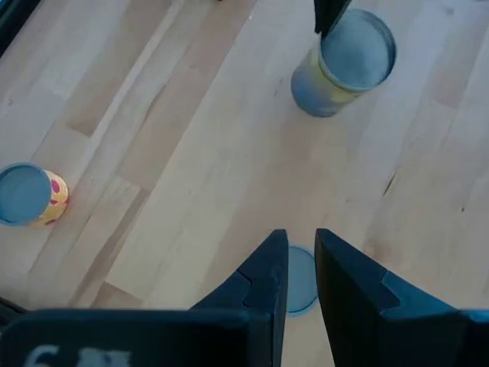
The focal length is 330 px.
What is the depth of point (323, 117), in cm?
38.8
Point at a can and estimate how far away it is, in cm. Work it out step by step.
Position in the image: (25, 190)
Edge pixels: (26, 224), (29, 163)
Apparent size = √((29 - 26)² + (224 - 163)²) = 61 px
Real size ≈ 6.3 cm
Distance from the camera = focal length × real size / apparent size = 330 × 6.3 / 61 = 34.1 cm
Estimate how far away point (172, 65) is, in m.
0.397
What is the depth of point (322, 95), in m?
0.313
